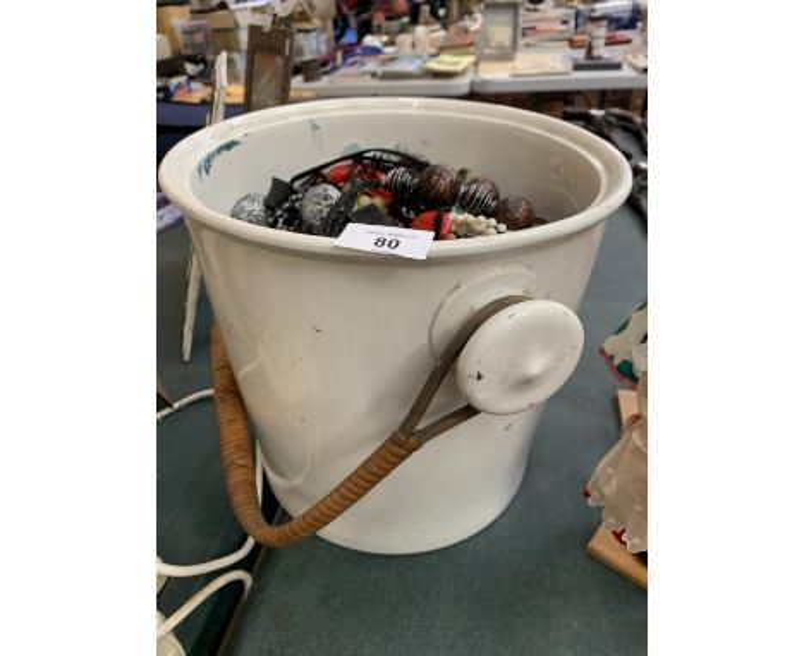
The ceramic knob at <519, 356> to the point at <447, 303>, how far?
A. 1.2 inches
B. 1.8 inches
B.

How far does the point at <492, 332> sit from the point at <277, 160>?
A. 2.2 inches
B. 6.4 inches
C. 3.8 inches
D. 10.8 inches
D.

So how much further back is the point at <277, 160> than the ceramic knob at <519, 356>, then?
A. 15.3 inches
B. 7.2 inches
B.

What's the camera's distance to the point at <382, 529>?
A. 11.6 inches
B. 20.3 inches
C. 35.5 inches
B.

What's the distance to the point at <447, 303> from the camera position?
A. 15.0 inches
B. 10.7 inches
A.

Is the point at <492, 332> in excess of 9 inches from the lens?
A. No
B. Yes
B.

